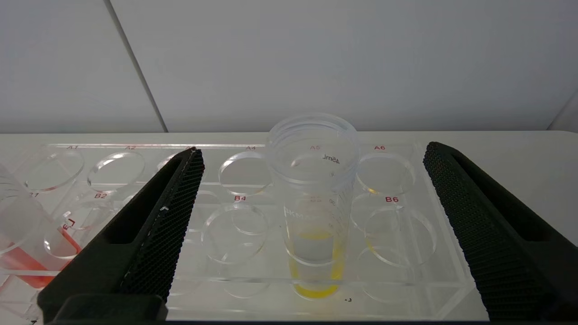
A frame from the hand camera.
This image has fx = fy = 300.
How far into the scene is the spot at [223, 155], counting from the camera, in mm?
265 millimetres

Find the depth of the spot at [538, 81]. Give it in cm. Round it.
26 centimetres

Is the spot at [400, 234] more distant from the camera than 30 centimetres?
Nope

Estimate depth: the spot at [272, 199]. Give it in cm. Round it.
22 centimetres

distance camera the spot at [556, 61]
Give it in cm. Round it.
25 centimetres

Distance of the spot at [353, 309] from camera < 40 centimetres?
Yep

